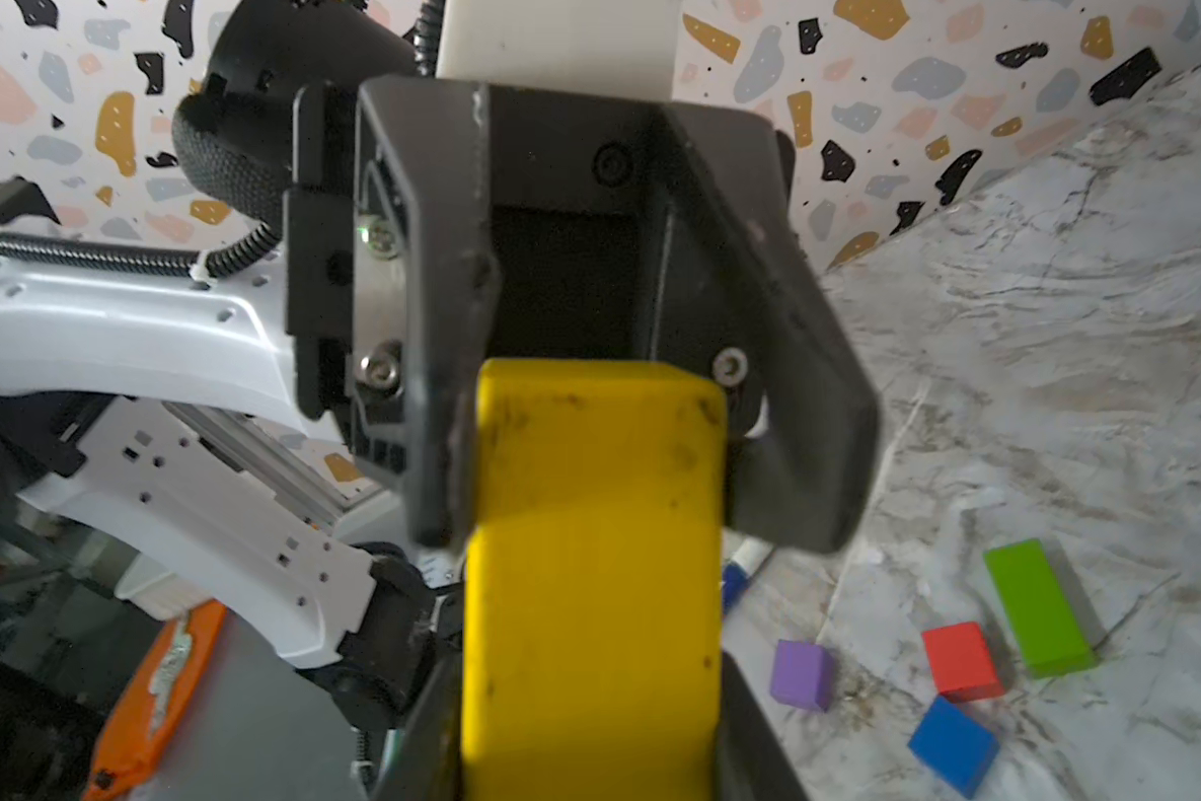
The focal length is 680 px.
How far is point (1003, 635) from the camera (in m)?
0.364
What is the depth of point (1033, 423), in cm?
43.1
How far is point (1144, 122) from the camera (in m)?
0.538
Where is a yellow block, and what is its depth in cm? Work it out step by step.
Pixel: (603, 439)
Opposite edges: (465, 636), (717, 642)
Span in pixels = sqrt((717 - 465)^2 + (642 - 636)^2) = 252 px
Real span: about 2.8 cm
Distance from the camera = focal length * real span / span in pixels = 680 * 2.8 / 252 = 7.6 cm
